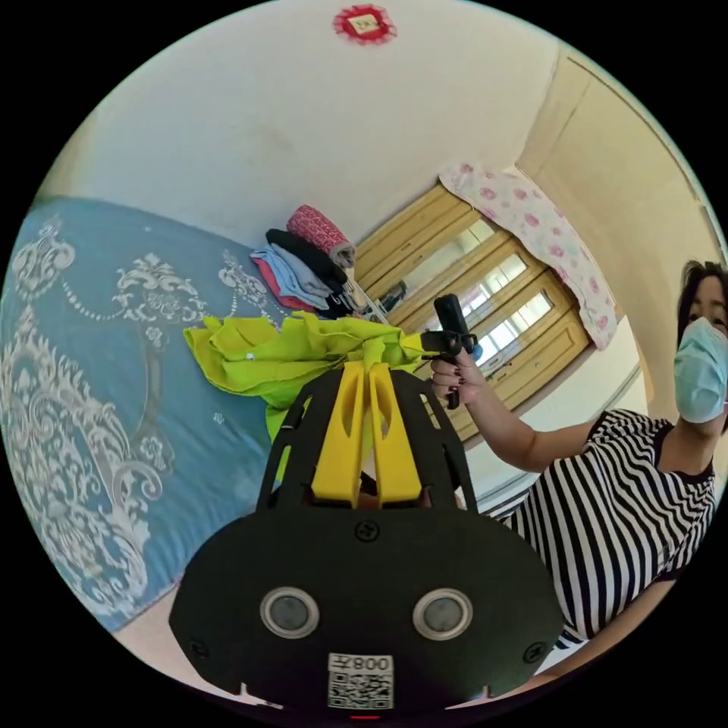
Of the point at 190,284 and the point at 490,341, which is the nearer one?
the point at 190,284

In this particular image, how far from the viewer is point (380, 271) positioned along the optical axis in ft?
5.88

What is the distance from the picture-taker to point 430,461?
0.07m

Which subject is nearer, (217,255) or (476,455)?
(217,255)

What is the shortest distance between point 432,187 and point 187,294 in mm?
2206

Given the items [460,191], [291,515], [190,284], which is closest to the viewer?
[291,515]

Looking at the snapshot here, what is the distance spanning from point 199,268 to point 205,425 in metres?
0.62

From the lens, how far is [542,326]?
1.52 meters

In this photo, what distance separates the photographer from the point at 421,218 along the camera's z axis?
5.260ft

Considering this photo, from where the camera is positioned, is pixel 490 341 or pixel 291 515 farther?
pixel 490 341

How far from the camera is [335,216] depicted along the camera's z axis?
1.29 metres

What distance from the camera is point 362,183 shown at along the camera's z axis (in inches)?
44.33

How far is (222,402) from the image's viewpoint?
1.430 ft

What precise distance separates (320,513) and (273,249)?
4.098ft

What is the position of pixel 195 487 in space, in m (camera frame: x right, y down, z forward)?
(-0.309, 0.211, 0.272)

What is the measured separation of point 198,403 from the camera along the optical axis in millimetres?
378

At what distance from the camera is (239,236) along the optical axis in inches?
36.30

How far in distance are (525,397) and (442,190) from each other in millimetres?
2113

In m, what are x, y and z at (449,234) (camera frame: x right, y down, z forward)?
(0.720, -1.189, 1.567)

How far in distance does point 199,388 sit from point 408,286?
5.832ft

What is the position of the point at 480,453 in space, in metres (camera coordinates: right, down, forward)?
(1.077, 0.783, 1.773)

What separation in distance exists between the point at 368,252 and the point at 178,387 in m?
1.87

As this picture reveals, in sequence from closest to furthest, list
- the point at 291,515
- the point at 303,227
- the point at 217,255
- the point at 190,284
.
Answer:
the point at 291,515, the point at 190,284, the point at 217,255, the point at 303,227
